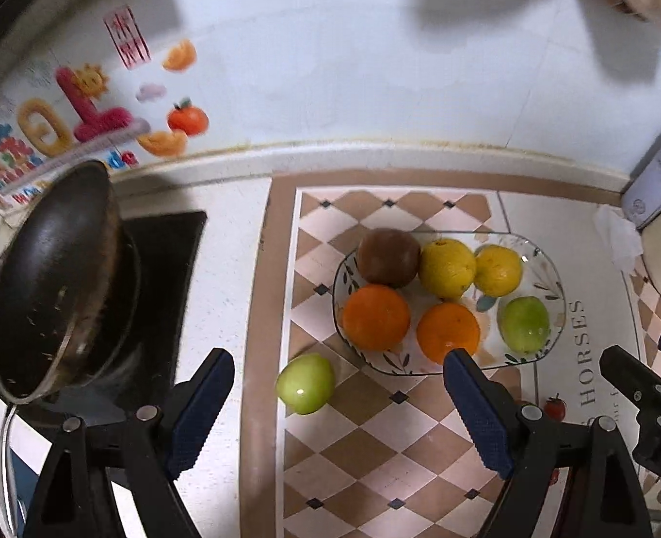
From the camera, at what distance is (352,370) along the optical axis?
11.49 inches

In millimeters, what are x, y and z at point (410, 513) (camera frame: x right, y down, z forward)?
(80, 250, 219)

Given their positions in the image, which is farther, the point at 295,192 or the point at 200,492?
the point at 295,192

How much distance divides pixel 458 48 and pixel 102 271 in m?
0.417

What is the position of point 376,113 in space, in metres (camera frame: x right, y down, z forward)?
(0.055, -0.191, 0.327)

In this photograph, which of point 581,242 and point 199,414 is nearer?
point 199,414

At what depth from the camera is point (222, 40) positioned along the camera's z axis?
0.228 meters

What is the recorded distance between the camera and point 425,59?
9.79 inches

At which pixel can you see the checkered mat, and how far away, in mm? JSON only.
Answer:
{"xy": [374, 497], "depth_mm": 232}

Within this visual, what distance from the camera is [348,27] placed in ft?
0.728

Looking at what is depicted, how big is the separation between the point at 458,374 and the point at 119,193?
570 mm

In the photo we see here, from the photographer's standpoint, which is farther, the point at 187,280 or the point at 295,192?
the point at 295,192

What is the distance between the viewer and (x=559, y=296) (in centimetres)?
27.3

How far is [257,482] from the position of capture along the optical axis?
0.804 feet

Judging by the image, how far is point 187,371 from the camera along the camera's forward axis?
0.992 feet

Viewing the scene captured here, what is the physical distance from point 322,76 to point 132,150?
311mm

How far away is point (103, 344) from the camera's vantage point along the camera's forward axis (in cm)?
24.3

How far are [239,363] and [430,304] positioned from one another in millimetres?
217
